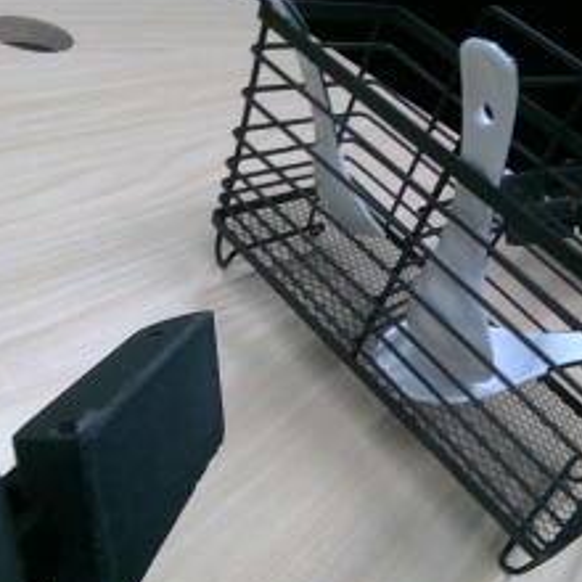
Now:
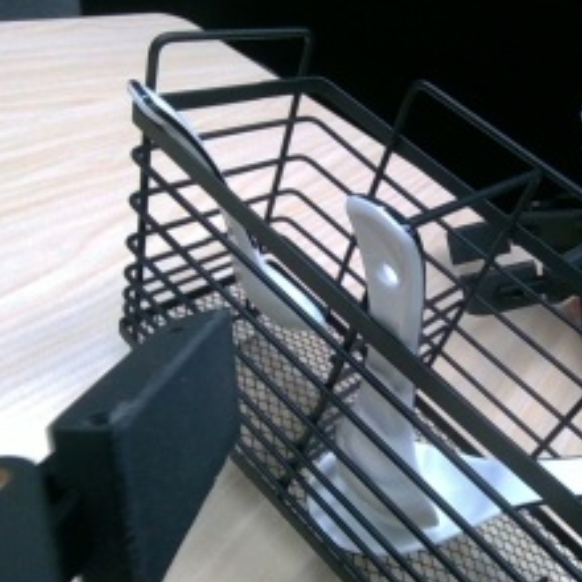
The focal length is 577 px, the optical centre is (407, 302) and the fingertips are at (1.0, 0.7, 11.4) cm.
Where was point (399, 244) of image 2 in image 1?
[502, 74]
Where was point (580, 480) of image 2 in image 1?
out of view
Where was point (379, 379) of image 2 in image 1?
[462, 220]
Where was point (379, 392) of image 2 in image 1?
[462, 229]
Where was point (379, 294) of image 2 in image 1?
[474, 137]
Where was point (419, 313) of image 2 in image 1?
[504, 156]
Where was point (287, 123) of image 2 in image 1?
[367, 47]
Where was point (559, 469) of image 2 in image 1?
out of view
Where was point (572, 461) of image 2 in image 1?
out of view
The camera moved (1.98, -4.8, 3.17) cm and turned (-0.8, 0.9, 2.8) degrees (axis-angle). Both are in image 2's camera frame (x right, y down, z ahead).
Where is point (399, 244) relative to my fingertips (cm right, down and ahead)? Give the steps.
Same point in image 1: (502, 74)
Lens distortion: small
With the camera's turn undone = (502, 74) rotated by (0.8, -0.9, -2.8) degrees = (482, 61)
Parallax in y = 61 - 244 = -183 px
Pixels from centre = 61 - 302 = -241 px
Depth = (focal length · move down - pixels from centre · move ahead) / parallax = (577 · (-4.8) - (-241) · 3.17) / (-183) = (-2769.6 - (-763.97)) / (-183) = -2005.63 / (-183) = 11.0 cm
Right of the camera = (x - centre x) · depth / focal length = (399 - 407) · 11.0 / 577 = -0.2 cm
Down from the camera = (y - centre y) · depth / focal length = (244 - 302) · 11.0 / 577 = -1.1 cm
Offset = (right, down, depth) - fingertips = (-0.2, -1.1, 11.0) - (1.0, 0.7, 11.4) = (-1.2, -1.8, -0.4) cm
Between the fingers? no
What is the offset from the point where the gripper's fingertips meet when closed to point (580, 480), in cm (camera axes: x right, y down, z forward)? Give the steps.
Same point in image 1: out of view, so can't triangulate
Depth by eye ≈ 18.3 cm
Right of the camera = (x - centre x) · depth / focal length = (580 - 407) · 18.3 / 577 = 5.5 cm
Down from the camera = (y - centre y) · depth / focal length = (480 - 302) · 18.3 / 577 = 5.6 cm
Offset = (right, down, depth) - fingertips = (5.5, 5.6, 18.3) - (1.0, 0.7, 11.4) = (4.5, 4.9, 6.9) cm
Between the fingers? no
